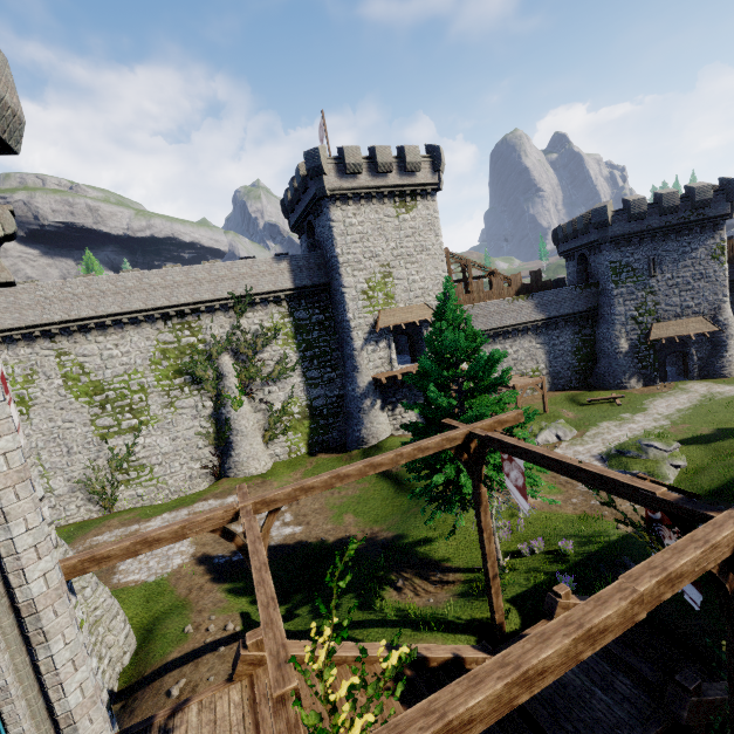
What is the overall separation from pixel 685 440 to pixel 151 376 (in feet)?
118

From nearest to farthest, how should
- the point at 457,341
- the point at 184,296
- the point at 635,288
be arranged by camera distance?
the point at 457,341
the point at 184,296
the point at 635,288

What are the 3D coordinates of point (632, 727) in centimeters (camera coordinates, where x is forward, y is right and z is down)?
(752, 530, 720)

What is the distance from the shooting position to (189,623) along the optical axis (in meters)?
14.5

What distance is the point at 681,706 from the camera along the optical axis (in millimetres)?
7413

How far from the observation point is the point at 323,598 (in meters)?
15.0

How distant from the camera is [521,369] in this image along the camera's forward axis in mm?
37228

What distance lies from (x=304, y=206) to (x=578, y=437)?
90.7ft

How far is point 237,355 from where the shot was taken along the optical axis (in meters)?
29.0

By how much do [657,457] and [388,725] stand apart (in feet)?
79.5

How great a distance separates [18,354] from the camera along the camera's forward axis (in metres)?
24.0

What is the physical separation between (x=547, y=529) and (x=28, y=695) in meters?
17.3

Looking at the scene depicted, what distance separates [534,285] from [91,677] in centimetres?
3907

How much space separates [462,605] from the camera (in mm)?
12584

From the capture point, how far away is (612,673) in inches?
338

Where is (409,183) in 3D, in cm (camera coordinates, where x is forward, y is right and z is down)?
(2971, 331, -1462)

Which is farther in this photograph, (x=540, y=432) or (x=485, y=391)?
(x=540, y=432)

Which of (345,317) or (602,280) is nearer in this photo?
(345,317)

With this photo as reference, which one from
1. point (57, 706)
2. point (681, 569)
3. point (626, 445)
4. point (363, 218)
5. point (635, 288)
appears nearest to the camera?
point (681, 569)

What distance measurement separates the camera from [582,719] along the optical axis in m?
7.81

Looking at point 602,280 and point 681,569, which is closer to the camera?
point 681,569

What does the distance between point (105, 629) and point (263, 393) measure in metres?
18.2

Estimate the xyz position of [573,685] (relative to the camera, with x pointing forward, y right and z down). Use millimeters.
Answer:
(8484, 4640, 7176)
